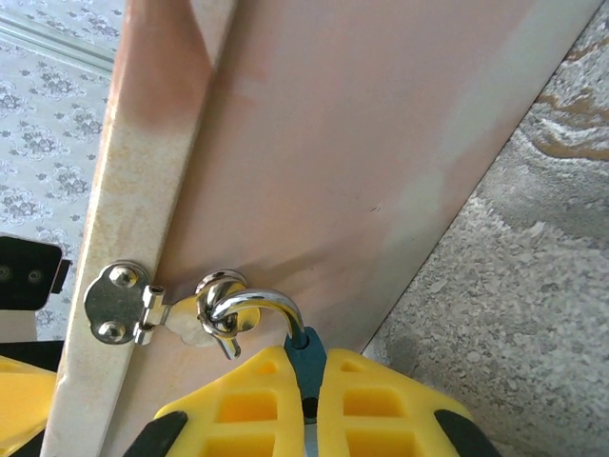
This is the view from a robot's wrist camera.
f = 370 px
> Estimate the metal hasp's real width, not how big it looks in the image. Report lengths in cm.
1.2 centimeters
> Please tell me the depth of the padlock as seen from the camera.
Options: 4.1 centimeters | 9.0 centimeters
9.0 centimeters
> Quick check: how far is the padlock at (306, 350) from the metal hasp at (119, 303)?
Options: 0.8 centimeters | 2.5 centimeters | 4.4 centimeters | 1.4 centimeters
4.4 centimeters
